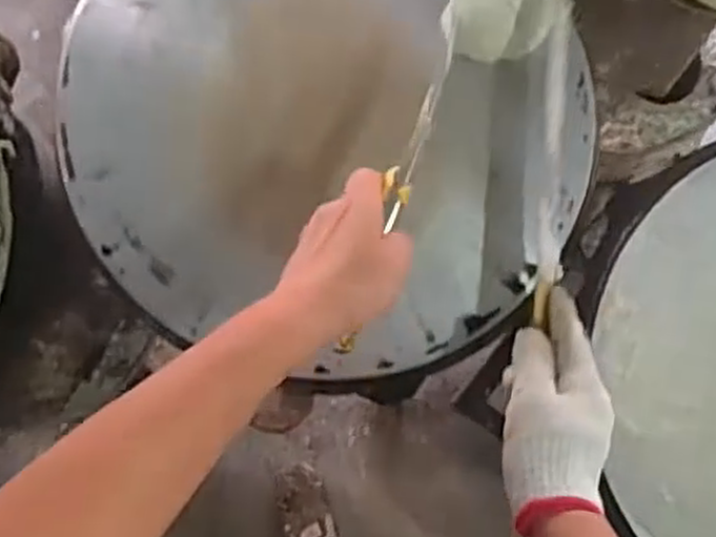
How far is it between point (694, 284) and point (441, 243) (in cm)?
19.7

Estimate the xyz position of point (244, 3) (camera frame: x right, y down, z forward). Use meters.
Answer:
(-0.082, -0.200, 0.652)

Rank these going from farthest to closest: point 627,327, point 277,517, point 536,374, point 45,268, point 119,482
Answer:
point 277,517 > point 45,268 > point 627,327 > point 536,374 > point 119,482

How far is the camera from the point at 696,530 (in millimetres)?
584

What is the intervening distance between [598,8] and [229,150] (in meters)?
0.552

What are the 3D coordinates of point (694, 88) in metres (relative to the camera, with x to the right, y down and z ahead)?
(0.440, -0.234, 1.036)

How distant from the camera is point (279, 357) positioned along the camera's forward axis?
434 mm

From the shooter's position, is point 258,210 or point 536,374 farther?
point 258,210

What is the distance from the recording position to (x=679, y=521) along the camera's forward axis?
23.02 inches

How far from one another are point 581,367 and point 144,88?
1.242 feet

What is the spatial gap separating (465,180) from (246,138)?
0.545 feet

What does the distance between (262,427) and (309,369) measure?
2.784 ft

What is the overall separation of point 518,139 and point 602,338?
0.166 metres

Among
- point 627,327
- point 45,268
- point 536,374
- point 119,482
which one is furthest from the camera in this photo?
point 45,268

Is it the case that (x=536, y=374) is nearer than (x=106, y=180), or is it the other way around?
(x=536, y=374)

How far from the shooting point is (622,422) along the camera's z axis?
1.958ft

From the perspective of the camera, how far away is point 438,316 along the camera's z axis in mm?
607

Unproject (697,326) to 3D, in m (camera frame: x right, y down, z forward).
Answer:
(0.261, 0.044, 0.599)

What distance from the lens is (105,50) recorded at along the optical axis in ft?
2.101

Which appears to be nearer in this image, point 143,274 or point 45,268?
point 143,274

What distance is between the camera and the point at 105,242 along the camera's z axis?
628 millimetres

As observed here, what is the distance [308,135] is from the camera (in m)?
0.630

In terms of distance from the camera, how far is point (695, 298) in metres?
0.600
